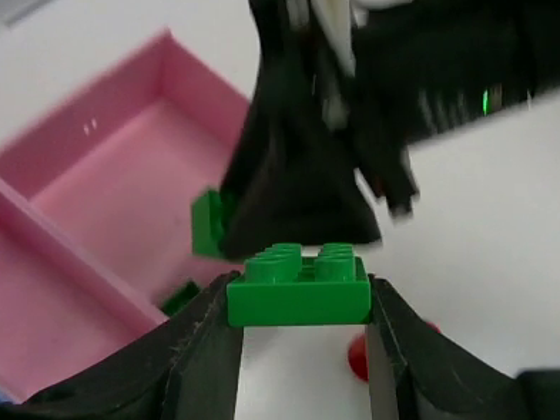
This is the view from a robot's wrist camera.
### Can you measure point (399,12) to point (180,121) in cm? Number only.
26.2

### Can you measure point (365,399) to point (299,192) in cm? Number only.
21.3

### Can you measure point (359,319) to point (522,202) in cm? Number only.
42.3

